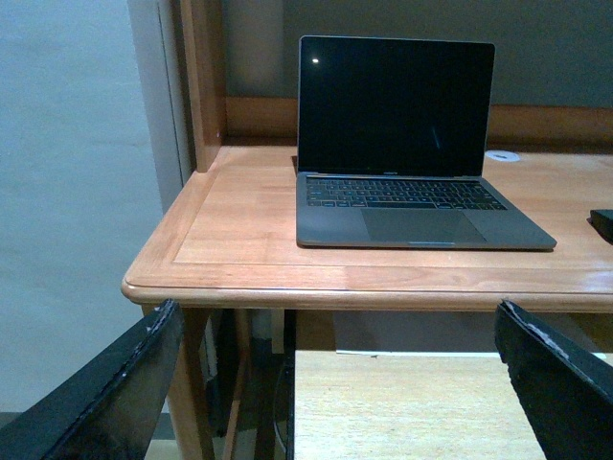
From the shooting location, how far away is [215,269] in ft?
1.269

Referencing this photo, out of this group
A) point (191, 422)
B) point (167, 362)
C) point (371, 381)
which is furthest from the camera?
point (191, 422)

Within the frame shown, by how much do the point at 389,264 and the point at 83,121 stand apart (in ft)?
1.643

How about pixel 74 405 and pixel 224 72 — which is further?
pixel 224 72

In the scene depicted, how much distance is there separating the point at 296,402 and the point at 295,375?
0.029 meters

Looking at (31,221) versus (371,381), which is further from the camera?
(31,221)

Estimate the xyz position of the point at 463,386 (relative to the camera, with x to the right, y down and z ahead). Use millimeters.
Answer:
(147, 141, 355)

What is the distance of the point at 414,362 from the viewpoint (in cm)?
37.9

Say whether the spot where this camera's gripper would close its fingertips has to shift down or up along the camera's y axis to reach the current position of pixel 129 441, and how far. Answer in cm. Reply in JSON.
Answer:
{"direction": "down", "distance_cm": 2.0}

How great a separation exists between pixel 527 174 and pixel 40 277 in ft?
2.924

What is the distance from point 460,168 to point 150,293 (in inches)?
19.42

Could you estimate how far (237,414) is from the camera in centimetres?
90.9

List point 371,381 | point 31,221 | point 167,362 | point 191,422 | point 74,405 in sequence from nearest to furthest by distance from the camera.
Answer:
point 74,405, point 167,362, point 371,381, point 191,422, point 31,221

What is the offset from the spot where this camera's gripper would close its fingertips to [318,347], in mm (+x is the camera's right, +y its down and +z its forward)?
(4, 93, 292)

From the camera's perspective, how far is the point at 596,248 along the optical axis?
437 mm

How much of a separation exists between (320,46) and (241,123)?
0.278m

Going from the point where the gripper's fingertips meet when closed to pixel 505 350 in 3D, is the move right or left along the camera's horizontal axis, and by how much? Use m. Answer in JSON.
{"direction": "right", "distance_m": 0.042}

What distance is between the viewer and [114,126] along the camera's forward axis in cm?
57.8

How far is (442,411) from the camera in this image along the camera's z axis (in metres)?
0.330

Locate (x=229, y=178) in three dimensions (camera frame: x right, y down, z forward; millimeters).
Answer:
(-119, -89, 596)

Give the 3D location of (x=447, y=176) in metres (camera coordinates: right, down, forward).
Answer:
(0.225, -0.093, 0.605)

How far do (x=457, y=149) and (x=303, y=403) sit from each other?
1.505 ft

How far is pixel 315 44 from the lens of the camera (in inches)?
21.78

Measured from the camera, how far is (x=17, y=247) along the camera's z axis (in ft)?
2.216

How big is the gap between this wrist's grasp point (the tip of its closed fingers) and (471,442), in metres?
0.280

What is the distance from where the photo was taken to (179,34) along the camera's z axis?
573mm

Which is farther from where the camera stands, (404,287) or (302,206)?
(302,206)
